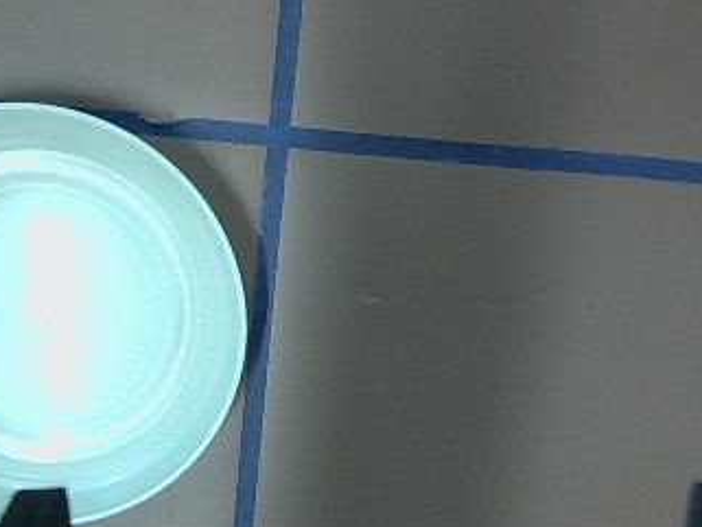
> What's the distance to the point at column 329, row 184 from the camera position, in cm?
Maybe 47.0 centimetres.
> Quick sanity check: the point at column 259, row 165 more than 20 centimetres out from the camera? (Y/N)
Y
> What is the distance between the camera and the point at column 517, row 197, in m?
About 0.474 metres from the camera.
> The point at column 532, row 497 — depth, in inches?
The camera is 19.9 inches from the point at column 532, row 497.
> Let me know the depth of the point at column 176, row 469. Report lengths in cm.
I'd say 47.2 centimetres.
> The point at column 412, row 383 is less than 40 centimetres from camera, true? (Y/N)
N
